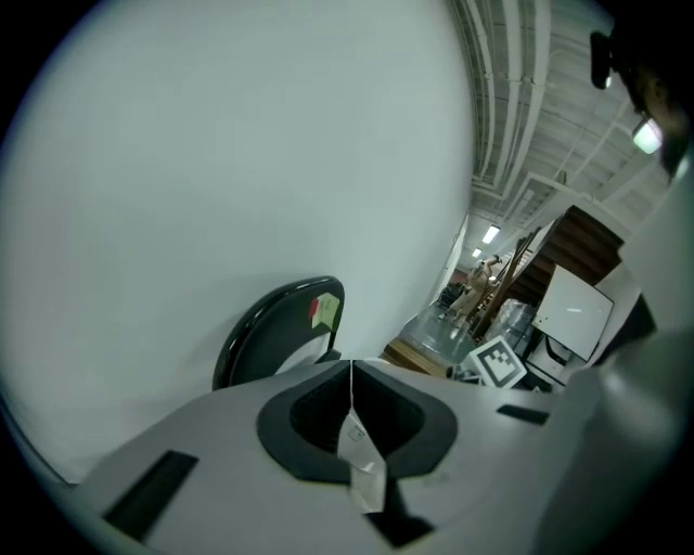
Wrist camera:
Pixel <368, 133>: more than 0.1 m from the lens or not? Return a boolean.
true
